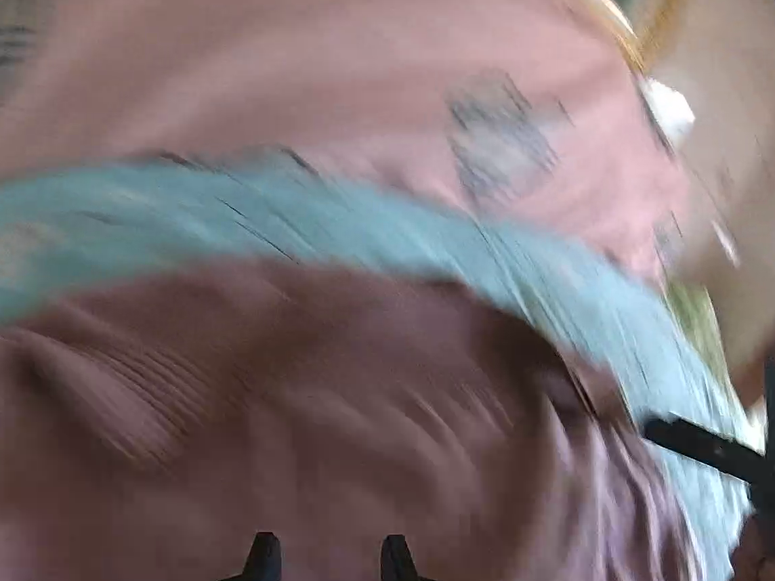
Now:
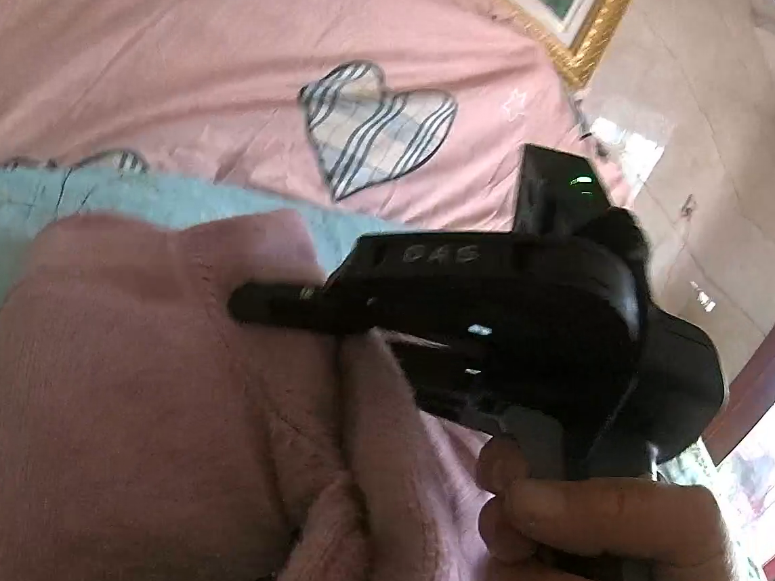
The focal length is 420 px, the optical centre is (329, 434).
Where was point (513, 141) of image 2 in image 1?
[604, 143]
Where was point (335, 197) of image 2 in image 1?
[474, 202]
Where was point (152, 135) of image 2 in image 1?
[317, 139]
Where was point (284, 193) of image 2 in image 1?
[433, 198]
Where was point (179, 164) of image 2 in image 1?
[343, 170]
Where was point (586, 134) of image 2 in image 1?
[654, 130]
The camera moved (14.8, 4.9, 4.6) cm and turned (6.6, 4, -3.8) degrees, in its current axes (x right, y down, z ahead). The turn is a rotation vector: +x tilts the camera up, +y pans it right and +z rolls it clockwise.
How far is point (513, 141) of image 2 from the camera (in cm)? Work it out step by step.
Match in image 1: (604, 143)
Lens distortion: too large to triangulate
Depth by eye ~ 42.8 cm
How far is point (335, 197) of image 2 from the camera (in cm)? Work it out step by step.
Match in image 1: (474, 202)
Lens distortion: too large to triangulate
Depth by eye ~ 42.0 cm
